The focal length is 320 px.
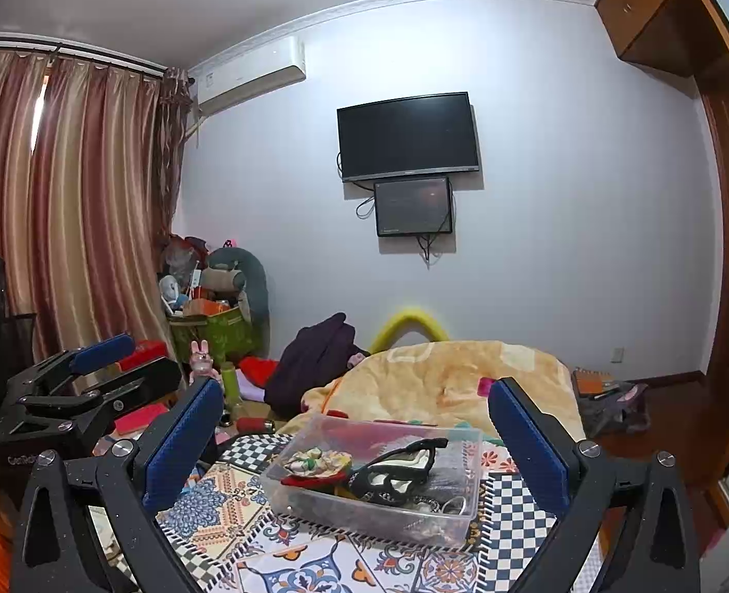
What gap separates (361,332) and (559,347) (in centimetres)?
117.2

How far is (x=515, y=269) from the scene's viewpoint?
5.057ft

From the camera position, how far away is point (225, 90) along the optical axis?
1.67 meters

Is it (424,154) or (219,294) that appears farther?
(219,294)

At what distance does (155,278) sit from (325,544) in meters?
1.98

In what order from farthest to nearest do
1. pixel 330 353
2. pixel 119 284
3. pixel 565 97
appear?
pixel 119 284
pixel 565 97
pixel 330 353

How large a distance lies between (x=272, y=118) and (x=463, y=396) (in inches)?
75.00

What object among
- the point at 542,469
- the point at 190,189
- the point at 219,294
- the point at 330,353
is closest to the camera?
the point at 542,469

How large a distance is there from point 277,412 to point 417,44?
200.6cm

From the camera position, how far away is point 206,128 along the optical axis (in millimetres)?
1916

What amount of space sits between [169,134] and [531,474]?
2.57 m

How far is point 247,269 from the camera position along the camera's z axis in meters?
1.88

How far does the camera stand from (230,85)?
1648mm

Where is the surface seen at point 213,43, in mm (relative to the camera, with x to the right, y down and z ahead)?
(-1055, -1793, 1529)

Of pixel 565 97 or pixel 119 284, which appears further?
pixel 119 284

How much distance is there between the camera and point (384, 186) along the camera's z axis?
1585 mm

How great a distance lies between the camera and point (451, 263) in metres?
1.64

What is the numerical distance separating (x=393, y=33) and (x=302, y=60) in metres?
0.59

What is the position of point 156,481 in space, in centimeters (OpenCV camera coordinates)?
(-5.7, 5.2, 6.3)

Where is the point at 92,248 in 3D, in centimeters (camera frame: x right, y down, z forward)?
(-157.0, -27.4, 132.4)

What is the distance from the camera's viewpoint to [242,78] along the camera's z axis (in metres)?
1.61

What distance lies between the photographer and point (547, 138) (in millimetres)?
1332
